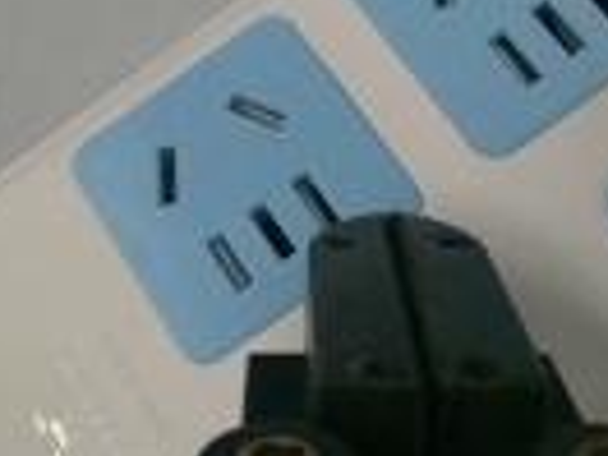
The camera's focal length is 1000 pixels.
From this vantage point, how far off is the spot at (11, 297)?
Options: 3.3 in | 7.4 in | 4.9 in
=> 4.9 in
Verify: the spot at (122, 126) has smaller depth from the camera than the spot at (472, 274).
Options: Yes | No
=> No
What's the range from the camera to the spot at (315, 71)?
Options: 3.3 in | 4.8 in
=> 4.8 in
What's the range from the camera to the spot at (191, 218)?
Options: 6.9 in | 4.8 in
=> 4.8 in
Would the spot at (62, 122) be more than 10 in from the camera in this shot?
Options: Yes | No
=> No
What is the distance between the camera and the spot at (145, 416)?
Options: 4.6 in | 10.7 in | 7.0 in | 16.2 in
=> 4.6 in
